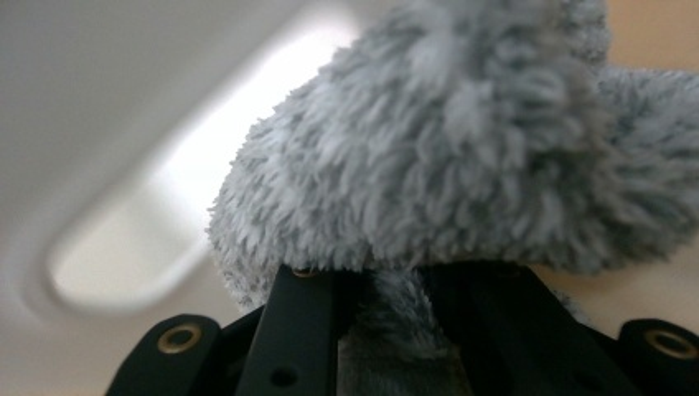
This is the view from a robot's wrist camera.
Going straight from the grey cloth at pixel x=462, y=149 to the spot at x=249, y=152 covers 0.047 m.
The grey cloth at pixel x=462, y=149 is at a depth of 0.059 m.
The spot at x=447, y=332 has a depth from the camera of 0.076 m.
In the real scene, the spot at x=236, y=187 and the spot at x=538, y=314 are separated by 0.067 m, point to point.
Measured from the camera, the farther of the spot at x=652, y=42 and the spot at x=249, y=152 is the spot at x=652, y=42.
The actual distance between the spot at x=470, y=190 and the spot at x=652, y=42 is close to 0.186 m.
